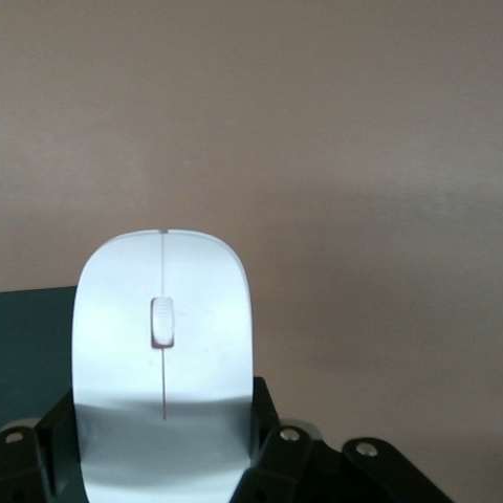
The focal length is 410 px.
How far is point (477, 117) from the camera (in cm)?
30.0
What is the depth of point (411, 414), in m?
0.343
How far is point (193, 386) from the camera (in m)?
0.123
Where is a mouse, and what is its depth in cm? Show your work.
Pixel: (162, 311)
Opposite edges: (72, 366), (252, 366)
Span in the image = 252 - 72 = 180 px
Actual span ~ 5.4 cm
Distance = focal length * actual span / span in the image = 410 * 5.4 / 180 = 12.3 cm
